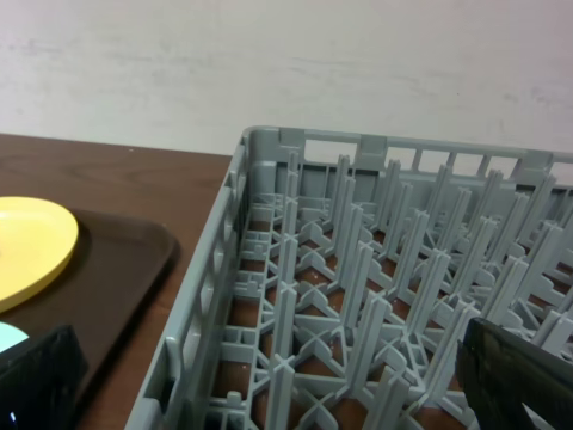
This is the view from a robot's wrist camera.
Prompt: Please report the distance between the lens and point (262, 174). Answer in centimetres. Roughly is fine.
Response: approximately 46 cm

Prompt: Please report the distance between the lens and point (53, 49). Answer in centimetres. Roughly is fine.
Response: approximately 54 cm

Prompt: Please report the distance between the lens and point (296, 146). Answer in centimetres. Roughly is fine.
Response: approximately 45 cm

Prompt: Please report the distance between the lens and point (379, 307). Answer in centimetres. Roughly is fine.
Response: approximately 23 cm

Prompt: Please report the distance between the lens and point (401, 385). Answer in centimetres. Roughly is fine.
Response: approximately 18 cm

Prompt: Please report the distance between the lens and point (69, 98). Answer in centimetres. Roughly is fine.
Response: approximately 58 cm

